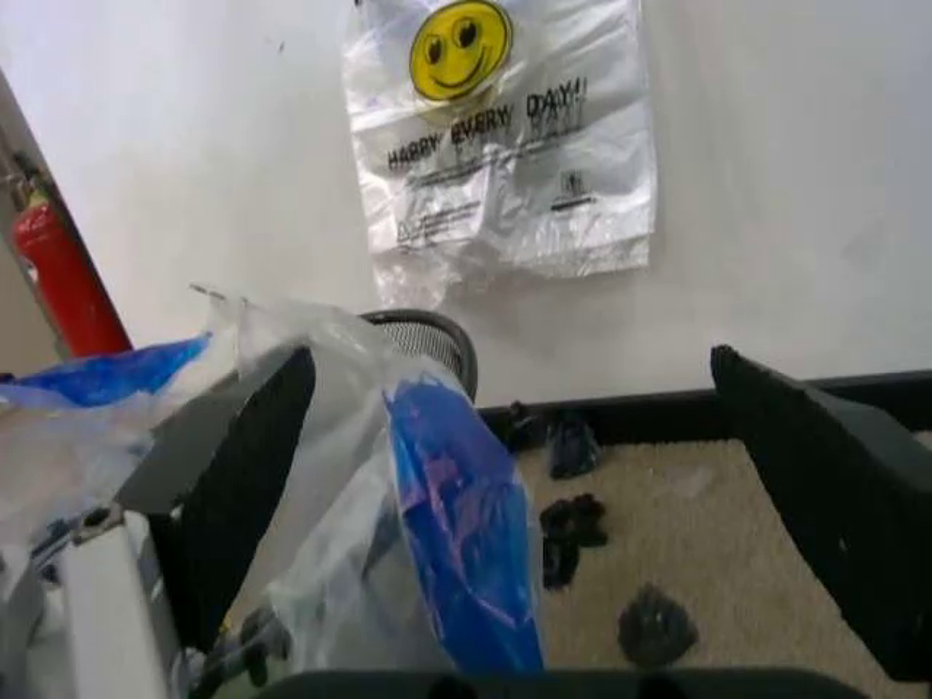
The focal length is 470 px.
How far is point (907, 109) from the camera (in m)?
0.387
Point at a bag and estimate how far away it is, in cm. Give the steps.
Position in the image: (503, 141)
Endpoints: (356, 157), (650, 128)
Size in pixels = sqrt((650 - 356)**2 + (157 - 128)**2) = 295 px
True size ~ 31.6 cm
Distance from the camera = focal length * true size / size in pixels = 470 * 31.6 / 295 = 50.3 cm
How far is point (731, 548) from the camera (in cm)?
45.0
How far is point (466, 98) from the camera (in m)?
0.454
